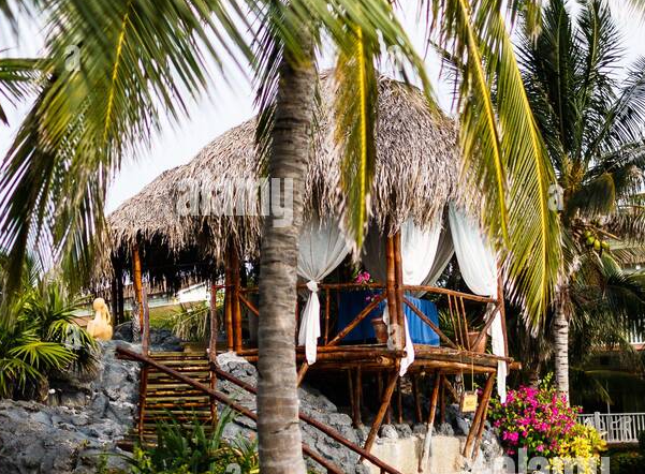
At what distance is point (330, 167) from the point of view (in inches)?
552

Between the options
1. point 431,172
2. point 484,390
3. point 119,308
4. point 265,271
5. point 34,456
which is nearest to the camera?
point 265,271

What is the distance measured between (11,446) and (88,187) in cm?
611

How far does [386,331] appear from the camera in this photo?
14613mm

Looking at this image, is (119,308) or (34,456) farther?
(119,308)

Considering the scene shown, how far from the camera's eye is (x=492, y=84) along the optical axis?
25.4 ft

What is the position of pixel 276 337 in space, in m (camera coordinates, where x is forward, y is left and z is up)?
(6.84, 0.28, -0.62)

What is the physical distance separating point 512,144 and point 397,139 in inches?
287

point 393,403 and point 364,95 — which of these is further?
point 393,403

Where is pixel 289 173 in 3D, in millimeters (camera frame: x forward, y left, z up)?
(6920, 208, 394)

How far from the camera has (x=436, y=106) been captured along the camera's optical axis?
4.82 metres

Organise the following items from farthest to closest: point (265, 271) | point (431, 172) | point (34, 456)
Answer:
1. point (431, 172)
2. point (34, 456)
3. point (265, 271)

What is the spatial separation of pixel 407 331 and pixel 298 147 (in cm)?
778

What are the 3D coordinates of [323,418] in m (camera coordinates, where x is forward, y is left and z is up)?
(14.18, -0.01, -2.31)

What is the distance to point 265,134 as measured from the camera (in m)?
8.20

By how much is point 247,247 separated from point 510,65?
8240 millimetres

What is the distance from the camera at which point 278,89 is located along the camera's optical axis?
23.6ft

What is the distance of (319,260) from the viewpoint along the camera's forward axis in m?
15.0

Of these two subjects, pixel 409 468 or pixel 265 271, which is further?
pixel 409 468

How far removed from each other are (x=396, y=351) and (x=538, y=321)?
7180mm

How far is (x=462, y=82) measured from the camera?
7.14m

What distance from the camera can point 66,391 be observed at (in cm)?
1359

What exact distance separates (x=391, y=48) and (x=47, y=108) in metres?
1.54
